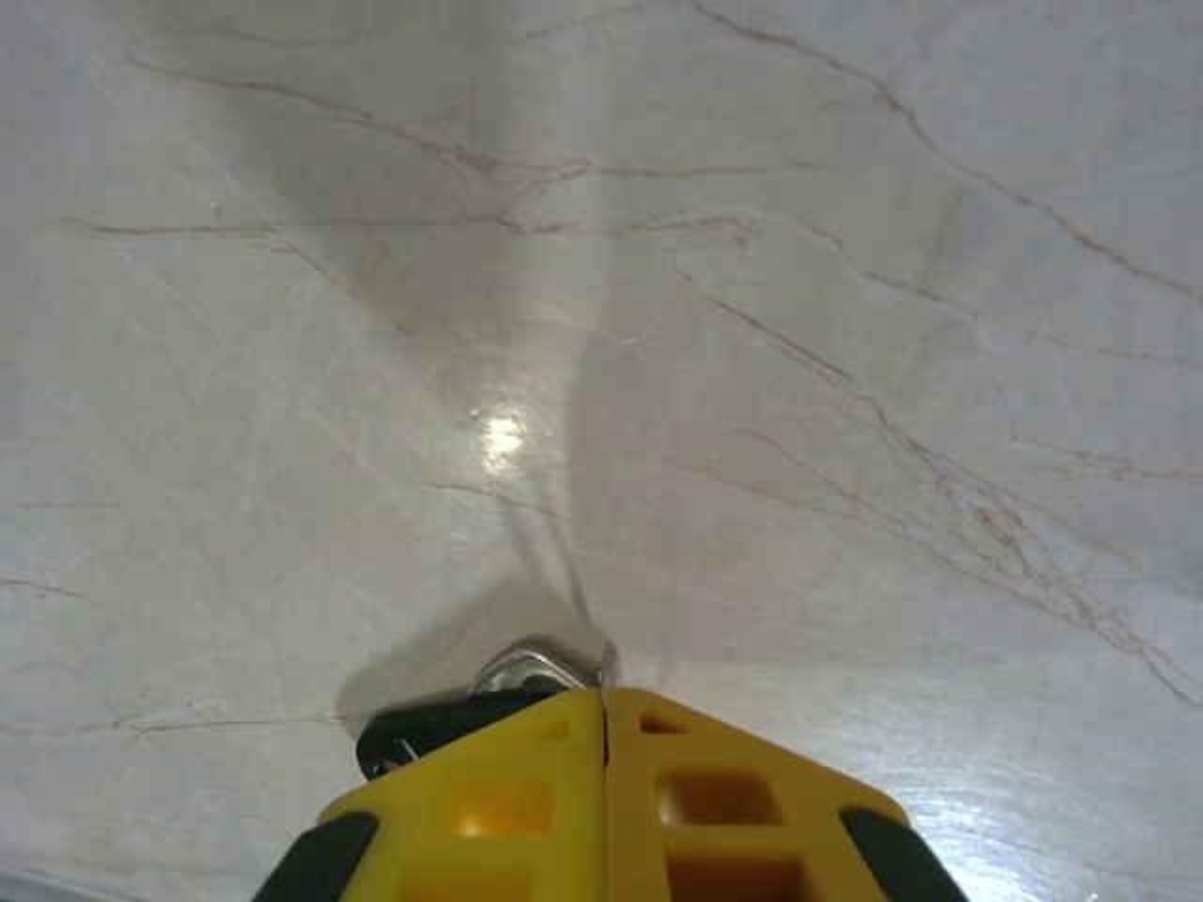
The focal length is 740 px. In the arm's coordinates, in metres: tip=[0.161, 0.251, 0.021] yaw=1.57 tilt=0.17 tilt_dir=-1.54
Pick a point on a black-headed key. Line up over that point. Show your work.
Black-headed key: pixel (440, 724)
Going straight down, the gripper lands at: (619, 661)
Gap right in the picture ≈ -0.027 m
Gap up in the picture ≈ -0.015 m
Picture right, in the arm's axes = (cos(yaw), sin(yaw)) = (cos(1.57), sin(1.57)) = (0.001, 1.000)
Picture up, in the arm's axes = (-sin(yaw), cos(yaw)) = (-1.000, 0.001)
Move = gap right × picture right + gap up × picture up = -0.027 × (0.001, 1.000) + (-0.015) × (-1.000, 0.001) = (0.015, -0.027) m
New position = tip + move = (0.161, 0.251) + (0.015, -0.027) = (0.176, 0.224) m
Distance to move = √(0.015² + (-0.027)²) = 0.031 m
Lined up before the move (within 0.02 m)? 0.031 ≥ 0.02, so no
